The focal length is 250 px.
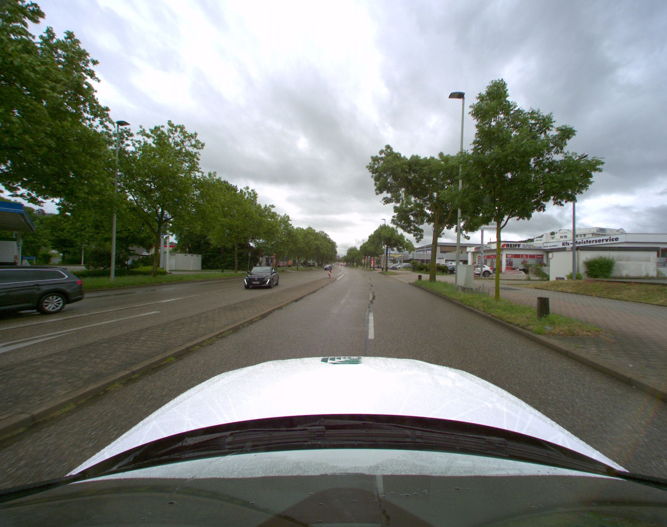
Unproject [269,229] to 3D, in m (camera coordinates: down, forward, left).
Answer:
(-4.44, 34.09, 9.41)

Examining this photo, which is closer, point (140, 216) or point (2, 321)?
point (2, 321)

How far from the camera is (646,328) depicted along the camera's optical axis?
549 centimetres

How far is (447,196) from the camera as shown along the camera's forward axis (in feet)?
32.3

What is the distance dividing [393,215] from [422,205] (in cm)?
243

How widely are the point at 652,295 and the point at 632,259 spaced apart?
10857 millimetres

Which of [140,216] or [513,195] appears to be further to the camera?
[140,216]

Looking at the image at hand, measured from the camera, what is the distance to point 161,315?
735 centimetres

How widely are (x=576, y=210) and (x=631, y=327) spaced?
13.2m

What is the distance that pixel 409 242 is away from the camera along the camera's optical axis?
41957mm

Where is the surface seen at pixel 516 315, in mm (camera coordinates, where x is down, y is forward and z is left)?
(1345, 6420, -4597)

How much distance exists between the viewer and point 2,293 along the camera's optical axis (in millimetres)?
6586

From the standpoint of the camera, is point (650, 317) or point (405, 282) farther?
point (405, 282)

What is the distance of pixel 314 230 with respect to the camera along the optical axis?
3030 inches

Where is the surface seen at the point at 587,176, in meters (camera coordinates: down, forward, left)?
(-2.30, 6.77, -6.77)

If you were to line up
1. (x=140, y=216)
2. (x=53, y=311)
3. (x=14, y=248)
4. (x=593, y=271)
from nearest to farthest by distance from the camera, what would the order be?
(x=53, y=311) < (x=593, y=271) < (x=140, y=216) < (x=14, y=248)

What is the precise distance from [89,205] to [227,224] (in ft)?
57.0

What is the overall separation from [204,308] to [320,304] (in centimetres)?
401

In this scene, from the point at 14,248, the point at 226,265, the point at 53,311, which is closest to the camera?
the point at 53,311

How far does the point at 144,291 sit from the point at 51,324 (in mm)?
8274

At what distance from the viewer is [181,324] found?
5.80 meters

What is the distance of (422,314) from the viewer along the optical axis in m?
7.54

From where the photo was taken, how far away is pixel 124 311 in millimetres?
7930
